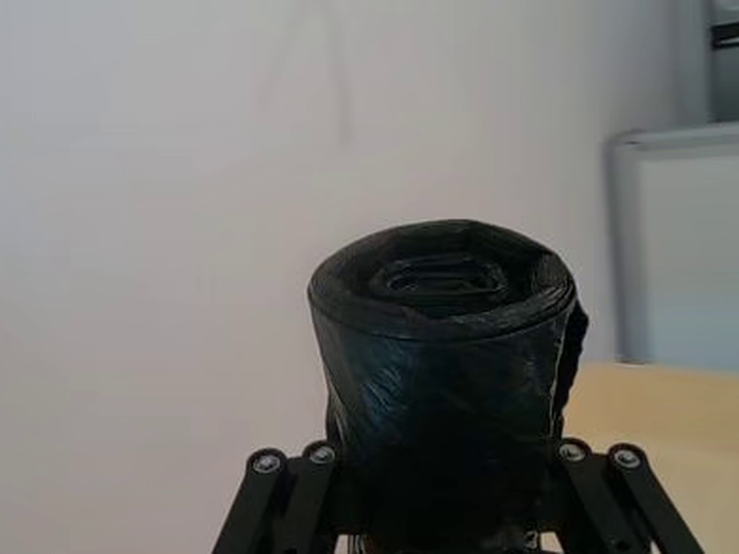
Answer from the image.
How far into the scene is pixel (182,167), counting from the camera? Approximately 44.6 cm.
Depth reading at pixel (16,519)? Its depth is about 37.5 cm.
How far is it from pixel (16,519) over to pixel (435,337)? That's roughly 33.6 cm.
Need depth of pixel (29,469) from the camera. The depth is 38.1 cm.
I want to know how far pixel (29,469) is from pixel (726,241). About 72.3 cm apart.
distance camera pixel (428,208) Approximately 62.3 cm.
